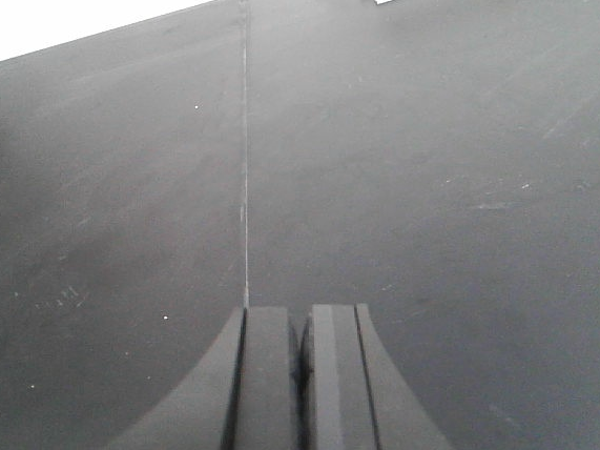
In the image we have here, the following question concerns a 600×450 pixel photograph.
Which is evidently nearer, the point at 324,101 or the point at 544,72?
the point at 544,72

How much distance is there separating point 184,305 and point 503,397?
0.181 metres

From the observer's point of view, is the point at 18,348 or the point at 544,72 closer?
the point at 18,348

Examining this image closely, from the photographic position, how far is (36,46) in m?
0.773

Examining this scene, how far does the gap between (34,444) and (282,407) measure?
239mm

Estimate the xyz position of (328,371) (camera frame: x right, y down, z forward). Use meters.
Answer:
(0.005, 0.026, 0.092)

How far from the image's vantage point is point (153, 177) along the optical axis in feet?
1.410

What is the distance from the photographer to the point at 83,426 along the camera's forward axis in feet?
0.874

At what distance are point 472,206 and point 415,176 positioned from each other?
0.159 ft

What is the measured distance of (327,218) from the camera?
0.337 metres

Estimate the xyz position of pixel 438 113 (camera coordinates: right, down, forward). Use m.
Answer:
(0.106, -0.085, 0.393)

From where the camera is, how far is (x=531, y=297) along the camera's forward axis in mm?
255

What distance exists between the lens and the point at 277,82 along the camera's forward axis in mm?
505

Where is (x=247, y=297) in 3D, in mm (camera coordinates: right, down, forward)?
(-31, 42, 303)

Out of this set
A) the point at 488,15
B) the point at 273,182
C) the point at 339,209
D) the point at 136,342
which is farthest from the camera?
the point at 488,15

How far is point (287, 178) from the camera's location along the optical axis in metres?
0.381

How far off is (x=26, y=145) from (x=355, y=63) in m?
0.348

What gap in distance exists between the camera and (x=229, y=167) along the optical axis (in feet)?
1.352

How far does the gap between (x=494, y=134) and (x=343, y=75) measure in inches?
6.87

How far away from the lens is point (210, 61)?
589 mm

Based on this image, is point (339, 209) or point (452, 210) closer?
point (452, 210)

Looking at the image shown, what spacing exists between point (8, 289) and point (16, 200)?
12.5 cm

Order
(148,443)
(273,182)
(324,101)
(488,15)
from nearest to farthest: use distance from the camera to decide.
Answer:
(148,443) < (273,182) < (324,101) < (488,15)
